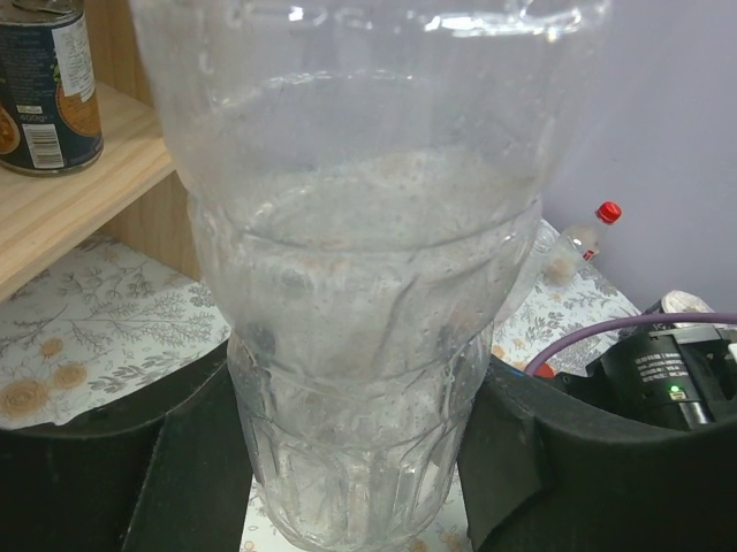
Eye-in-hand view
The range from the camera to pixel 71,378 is 0.442 m.
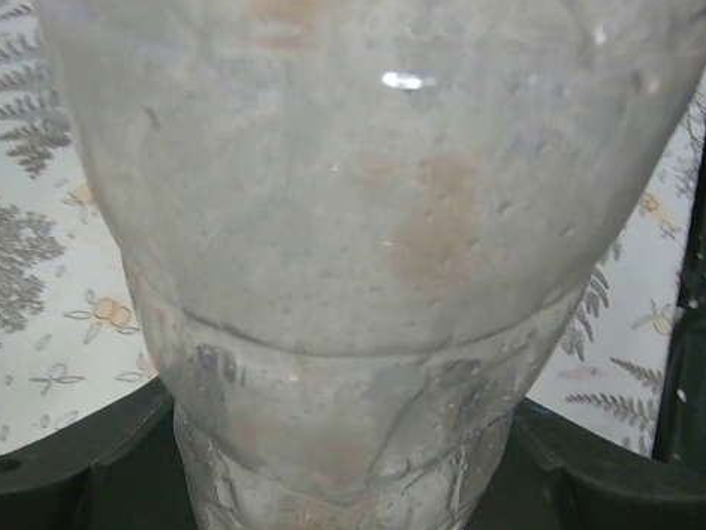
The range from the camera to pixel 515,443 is 0.088 m.
